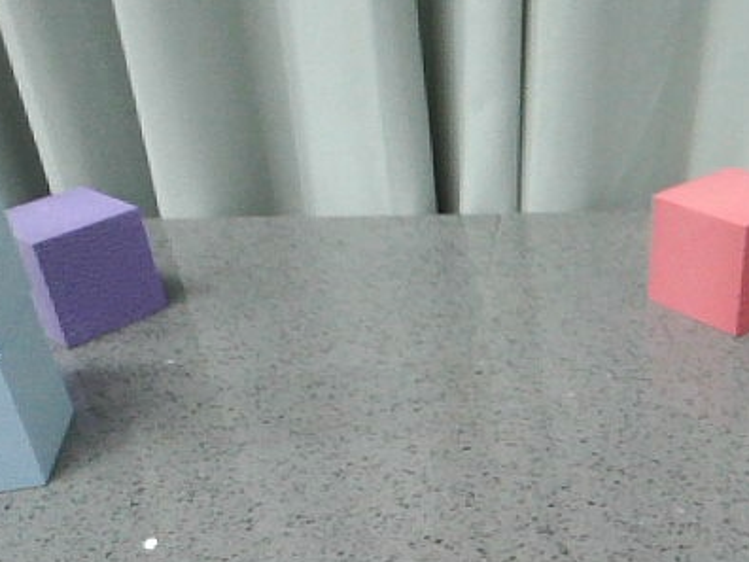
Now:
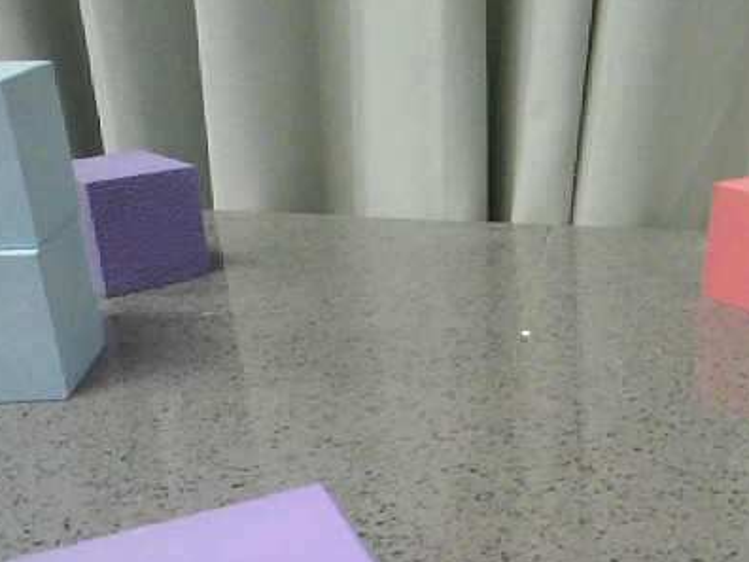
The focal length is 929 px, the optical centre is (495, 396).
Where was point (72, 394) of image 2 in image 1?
[49, 479]
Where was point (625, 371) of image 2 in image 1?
[577, 405]
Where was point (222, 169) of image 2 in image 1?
[164, 177]
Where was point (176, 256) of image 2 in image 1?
[131, 298]
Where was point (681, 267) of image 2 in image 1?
[628, 263]
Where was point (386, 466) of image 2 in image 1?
[357, 543]
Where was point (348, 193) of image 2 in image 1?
[295, 191]
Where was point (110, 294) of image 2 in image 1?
[71, 345]
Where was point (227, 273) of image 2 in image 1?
[183, 306]
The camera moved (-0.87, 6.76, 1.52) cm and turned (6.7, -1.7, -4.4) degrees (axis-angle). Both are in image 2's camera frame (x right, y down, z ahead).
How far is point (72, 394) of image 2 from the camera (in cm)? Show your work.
Same point in image 1: (49, 479)
Lens distortion: small
With the camera's turn undone = (49, 479) rotated by (-6.7, 1.7, 4.4) degrees = (67, 554)
Parallax in y = 554 - 394 = 160 px
Pixels from centre = 554 - 396 = 158 px
Depth = (focal length * move down - pixels from centre * move ahead) / parallax = (929 * 6.76 - 158 * 1.52) / 160 = (6280.04 - 240.16) / 160 = 6039.88 / 160 = 37.7 cm
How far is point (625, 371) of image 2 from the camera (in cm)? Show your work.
Same point in image 1: (577, 405)
Lens distortion: small
With the camera's turn undone = (577, 405) rotated by (-6.7, 1.7, 4.4) degrees = (601, 522)
Parallax in y = 522 - 371 = 151 px
Pixels from centre = 522 - 396 = 126 px
Depth = (focal length * move down - pixels from centre * move ahead) / parallax = (929 * 6.76 - 126 * 1.52) / 151 = (6280.04 - 191.52) / 151 = 6088.52 / 151 = 40.3 cm
